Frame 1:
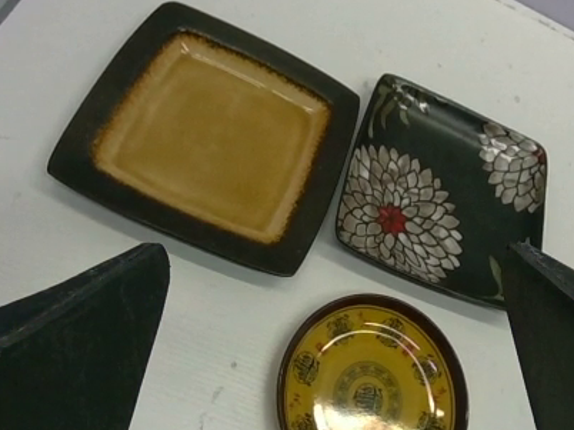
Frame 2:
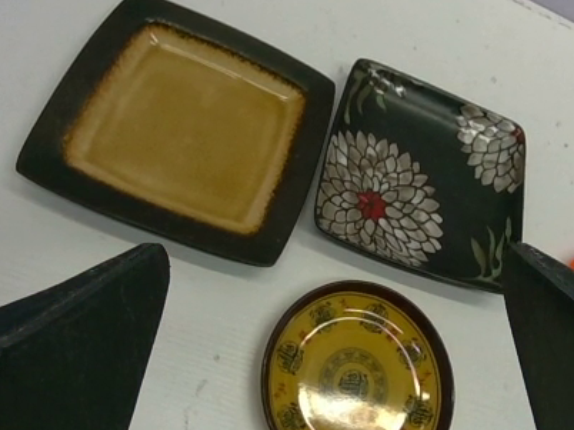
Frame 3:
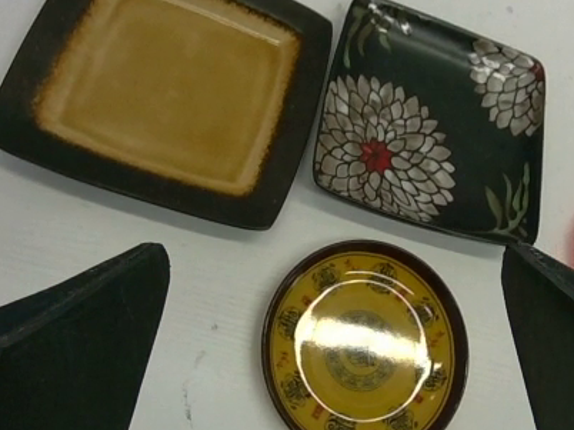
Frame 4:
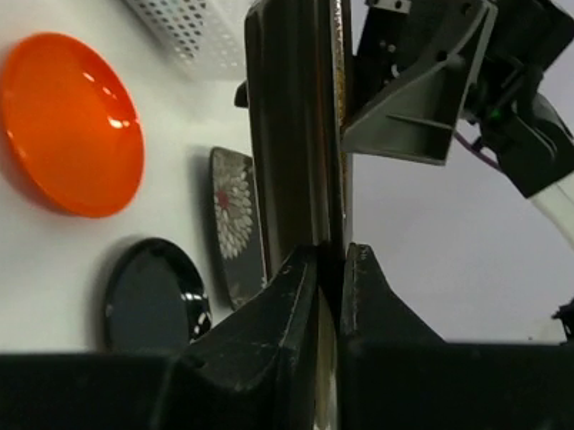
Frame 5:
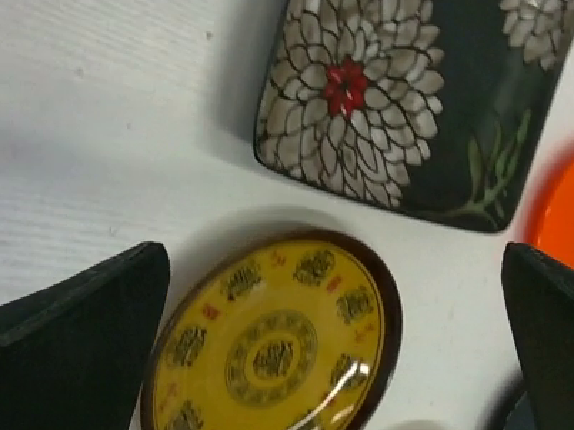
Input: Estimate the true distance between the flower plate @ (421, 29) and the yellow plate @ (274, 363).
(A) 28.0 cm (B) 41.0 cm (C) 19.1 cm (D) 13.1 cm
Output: C
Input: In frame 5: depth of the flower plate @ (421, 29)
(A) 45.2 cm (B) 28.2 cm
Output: B
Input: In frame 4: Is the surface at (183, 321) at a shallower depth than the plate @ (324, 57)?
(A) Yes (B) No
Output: B
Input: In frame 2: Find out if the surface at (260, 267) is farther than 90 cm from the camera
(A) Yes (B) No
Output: B
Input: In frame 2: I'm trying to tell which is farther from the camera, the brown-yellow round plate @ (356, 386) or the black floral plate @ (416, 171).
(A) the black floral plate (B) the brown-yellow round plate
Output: A
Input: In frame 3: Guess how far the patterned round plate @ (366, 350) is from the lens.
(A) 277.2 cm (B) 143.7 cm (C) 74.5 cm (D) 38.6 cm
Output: D
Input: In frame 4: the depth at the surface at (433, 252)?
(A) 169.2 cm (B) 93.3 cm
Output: B
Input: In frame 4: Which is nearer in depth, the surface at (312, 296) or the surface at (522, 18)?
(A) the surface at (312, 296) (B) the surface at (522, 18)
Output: A
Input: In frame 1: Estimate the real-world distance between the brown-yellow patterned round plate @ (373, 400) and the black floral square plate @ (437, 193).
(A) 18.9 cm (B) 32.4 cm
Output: A
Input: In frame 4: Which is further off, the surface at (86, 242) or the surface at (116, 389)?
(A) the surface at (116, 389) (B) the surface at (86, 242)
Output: B
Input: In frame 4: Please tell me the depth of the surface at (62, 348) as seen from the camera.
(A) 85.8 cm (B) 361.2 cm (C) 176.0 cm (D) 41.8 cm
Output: D
